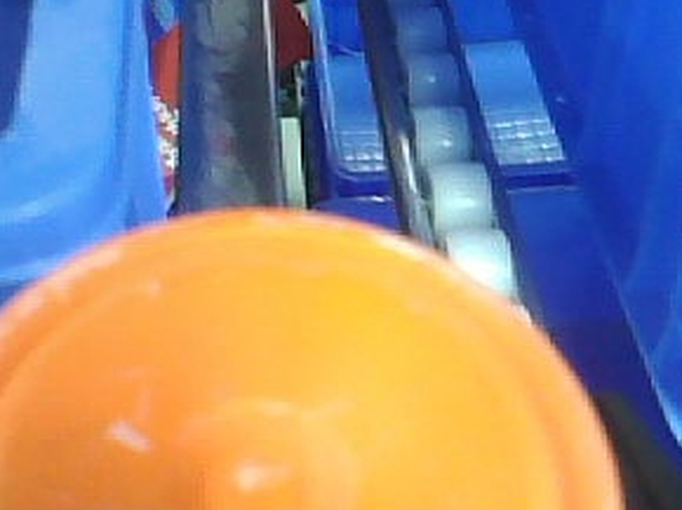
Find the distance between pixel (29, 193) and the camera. ~17.4cm
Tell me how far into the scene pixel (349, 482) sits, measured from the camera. ~8.4cm
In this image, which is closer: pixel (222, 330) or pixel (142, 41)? Pixel (222, 330)
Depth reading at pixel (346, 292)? ~9.2cm
